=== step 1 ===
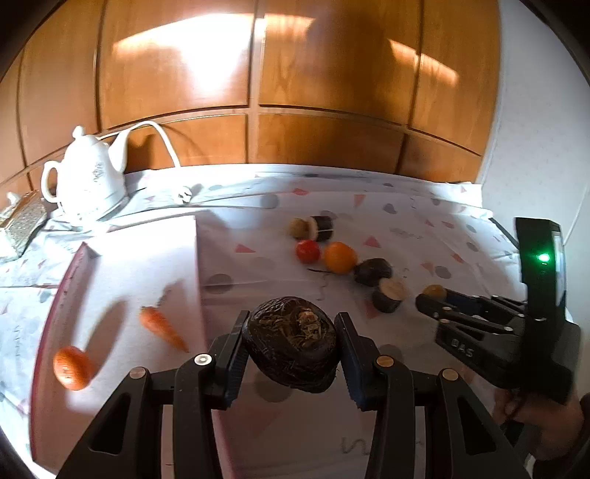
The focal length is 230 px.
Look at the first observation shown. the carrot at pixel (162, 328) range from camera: 16.2 centimetres
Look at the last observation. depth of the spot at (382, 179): 51.6 centimetres
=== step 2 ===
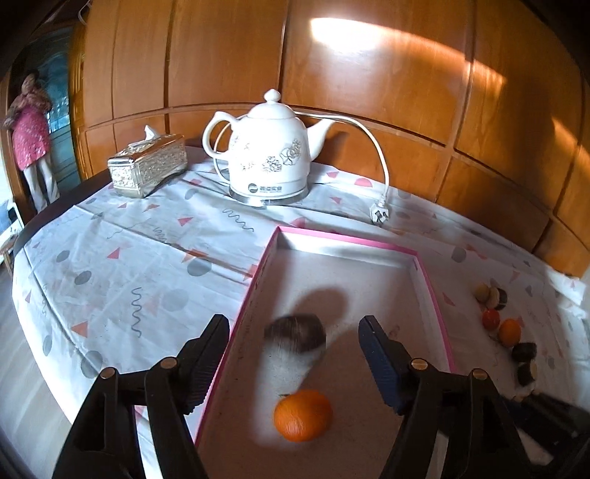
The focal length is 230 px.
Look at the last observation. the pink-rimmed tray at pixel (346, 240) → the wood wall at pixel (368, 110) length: 30.9 centimetres
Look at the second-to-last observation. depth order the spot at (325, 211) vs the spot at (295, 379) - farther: the spot at (325, 211)
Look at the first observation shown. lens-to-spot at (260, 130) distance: 43.4 centimetres
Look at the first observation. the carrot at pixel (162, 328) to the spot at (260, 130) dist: 43.3 centimetres
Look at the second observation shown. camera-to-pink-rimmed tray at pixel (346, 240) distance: 27.2 centimetres
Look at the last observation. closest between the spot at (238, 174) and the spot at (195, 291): the spot at (195, 291)
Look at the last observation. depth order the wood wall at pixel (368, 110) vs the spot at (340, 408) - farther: the wood wall at pixel (368, 110)
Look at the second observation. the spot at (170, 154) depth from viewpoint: 42.0 centimetres
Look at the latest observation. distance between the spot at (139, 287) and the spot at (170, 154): 34.8 centimetres
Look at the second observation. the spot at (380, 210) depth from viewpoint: 36.2 centimetres
